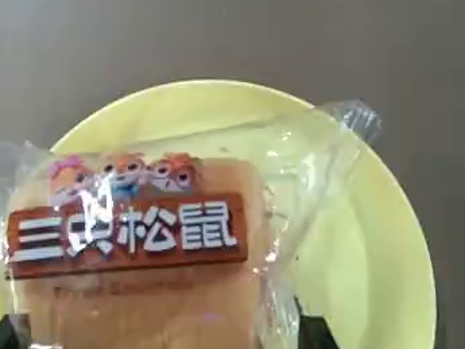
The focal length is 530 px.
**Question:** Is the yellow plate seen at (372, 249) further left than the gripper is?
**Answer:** No.

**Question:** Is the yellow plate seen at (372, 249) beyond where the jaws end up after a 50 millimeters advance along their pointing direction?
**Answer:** Yes.

